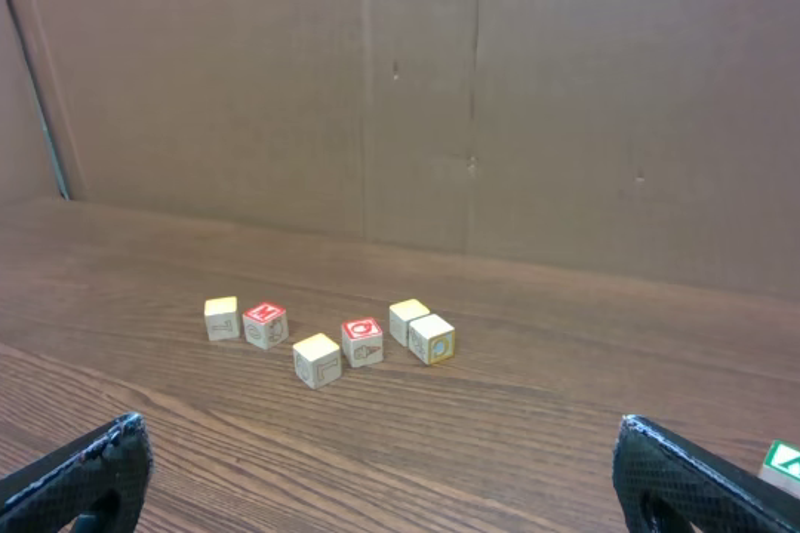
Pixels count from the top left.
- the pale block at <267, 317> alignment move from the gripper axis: Left 4.2 inches and down 6.4 inches
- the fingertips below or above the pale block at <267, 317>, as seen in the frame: Below
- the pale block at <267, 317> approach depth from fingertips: 12.5 inches
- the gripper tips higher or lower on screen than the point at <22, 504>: Higher
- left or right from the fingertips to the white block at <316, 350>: Left
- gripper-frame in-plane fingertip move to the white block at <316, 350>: Left 2.1 inches and down 6.3 inches
